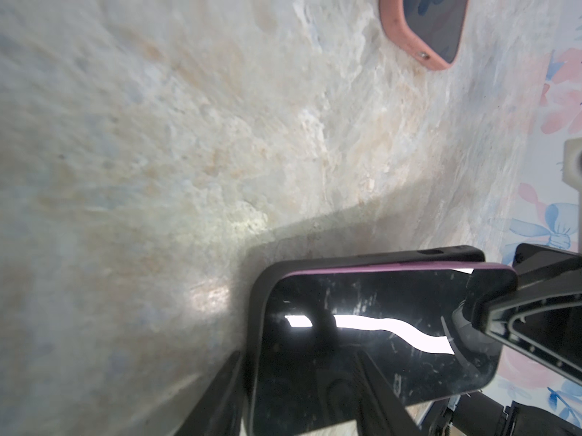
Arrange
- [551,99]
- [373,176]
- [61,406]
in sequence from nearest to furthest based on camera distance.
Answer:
[61,406], [373,176], [551,99]

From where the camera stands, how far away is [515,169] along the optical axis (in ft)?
1.29

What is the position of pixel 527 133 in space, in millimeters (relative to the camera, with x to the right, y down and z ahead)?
(397, -132, 397)

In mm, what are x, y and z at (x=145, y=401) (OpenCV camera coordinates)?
(-45, 53, 76)

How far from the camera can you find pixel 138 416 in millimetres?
75

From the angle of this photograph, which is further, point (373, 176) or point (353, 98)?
point (373, 176)

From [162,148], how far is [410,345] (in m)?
0.13

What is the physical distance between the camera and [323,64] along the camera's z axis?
9.6 centimetres

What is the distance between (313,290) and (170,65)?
78 mm

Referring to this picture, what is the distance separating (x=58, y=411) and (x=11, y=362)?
18 millimetres

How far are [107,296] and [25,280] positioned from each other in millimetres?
16

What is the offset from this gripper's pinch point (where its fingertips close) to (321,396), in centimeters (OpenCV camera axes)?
(1.1, 1.7, 0.7)

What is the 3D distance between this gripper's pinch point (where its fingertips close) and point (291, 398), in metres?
0.01

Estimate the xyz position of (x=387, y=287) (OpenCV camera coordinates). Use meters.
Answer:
(0.042, 0.029, 0.104)

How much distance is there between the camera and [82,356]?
6.4cm

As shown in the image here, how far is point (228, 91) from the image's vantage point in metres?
0.07

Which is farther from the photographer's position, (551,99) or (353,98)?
(551,99)

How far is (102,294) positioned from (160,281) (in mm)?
13

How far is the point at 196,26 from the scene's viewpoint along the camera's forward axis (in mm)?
67

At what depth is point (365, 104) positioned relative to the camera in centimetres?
11.7

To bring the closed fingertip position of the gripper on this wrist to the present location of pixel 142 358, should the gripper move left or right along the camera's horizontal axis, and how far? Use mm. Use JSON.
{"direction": "left", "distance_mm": 46}

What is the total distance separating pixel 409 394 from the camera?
0.12 meters

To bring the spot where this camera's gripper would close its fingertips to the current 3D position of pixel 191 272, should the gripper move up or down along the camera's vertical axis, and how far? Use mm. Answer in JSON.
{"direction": "up", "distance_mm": 37}

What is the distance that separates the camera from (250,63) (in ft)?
0.25

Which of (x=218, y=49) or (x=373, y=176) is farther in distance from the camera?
(x=373, y=176)

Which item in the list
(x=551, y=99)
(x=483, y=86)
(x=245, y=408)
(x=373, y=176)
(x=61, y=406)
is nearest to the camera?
(x=61, y=406)

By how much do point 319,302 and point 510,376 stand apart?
2.565 feet
